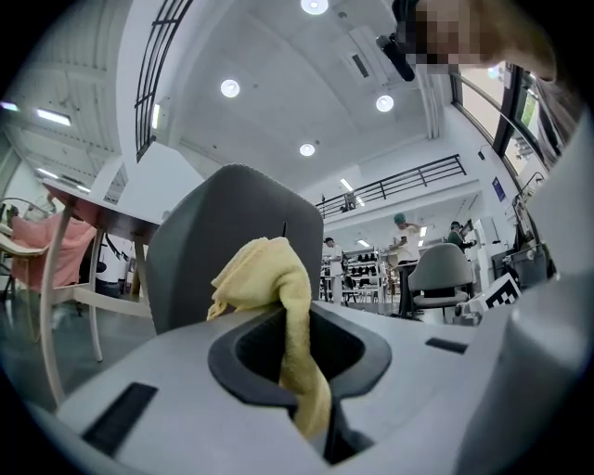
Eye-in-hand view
The spot at pixel (285, 225) has a depth from the camera of 0.31 meters.
The segment joining the spot at pixel (424, 235) and the spot at pixel (214, 137) has a length of 10.33 meters.
Relative to the camera, the spot at pixel (424, 235) sits at a depth of 4.98 meters.
